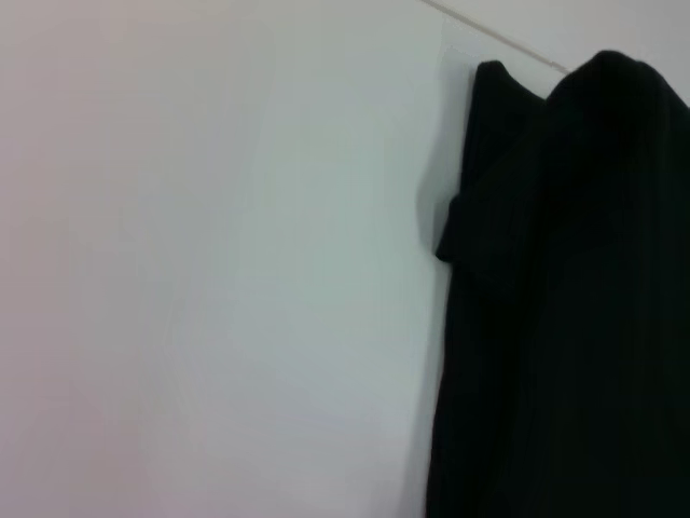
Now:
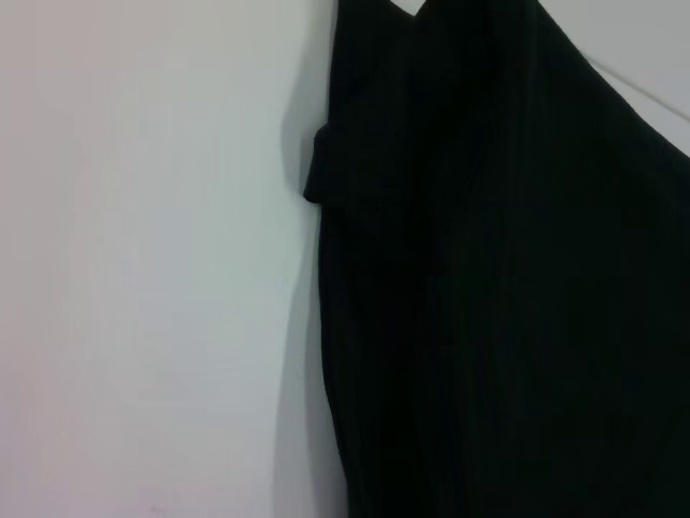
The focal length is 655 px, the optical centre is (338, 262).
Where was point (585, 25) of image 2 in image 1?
out of view
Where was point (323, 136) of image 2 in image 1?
[452, 231]
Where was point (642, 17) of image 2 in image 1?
out of view
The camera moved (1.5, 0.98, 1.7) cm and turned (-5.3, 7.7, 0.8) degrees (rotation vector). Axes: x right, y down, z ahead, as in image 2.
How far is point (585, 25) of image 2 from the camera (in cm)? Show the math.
In image 1: out of view, so can't triangulate
Estimated depth: about 38.5 cm
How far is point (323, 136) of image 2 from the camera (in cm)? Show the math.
In image 1: (452, 231)
Lens distortion: small
With the camera's turn undone = (452, 231) rotated by (5.3, -7.7, -0.8) degrees = (363, 170)
Shift in x = 363 - 323 = 40 px
Pixels from centre = 363 - 338 = 25 px
Depth = (focal length * move right - pixels from centre * move ahead) / shift = (655 * 1.5 - 25 * 1.7) / 40 = (982.5 - 42.5) / 40 = 940 / 40 = 23.5 cm
